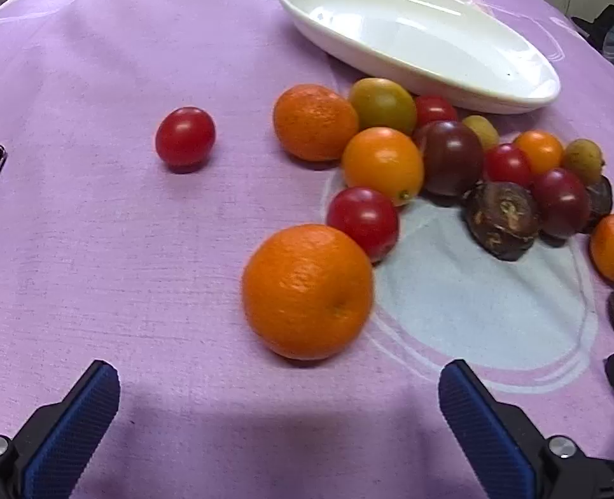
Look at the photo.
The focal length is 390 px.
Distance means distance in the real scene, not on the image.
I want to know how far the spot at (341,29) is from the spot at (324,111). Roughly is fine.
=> 0.17 m
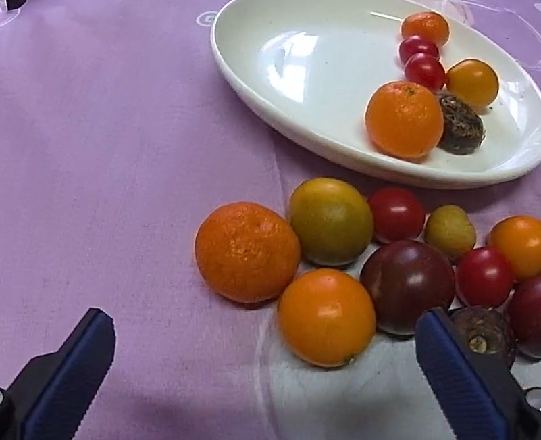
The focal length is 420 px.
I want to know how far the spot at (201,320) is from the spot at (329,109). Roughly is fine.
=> 0.16 m
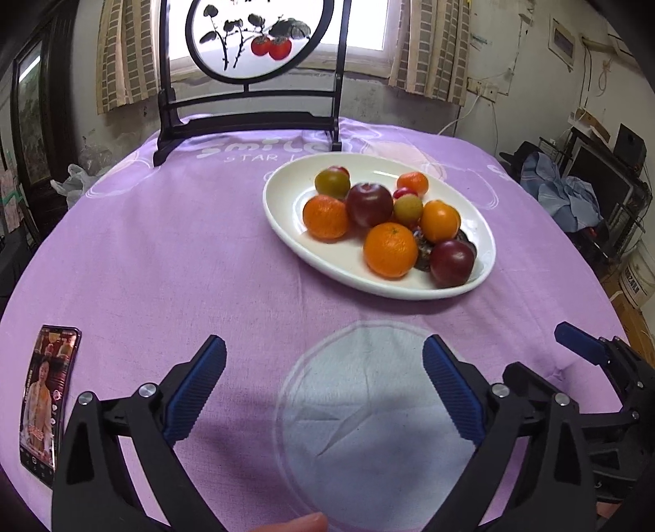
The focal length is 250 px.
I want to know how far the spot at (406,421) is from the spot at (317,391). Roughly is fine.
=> 0.06 m
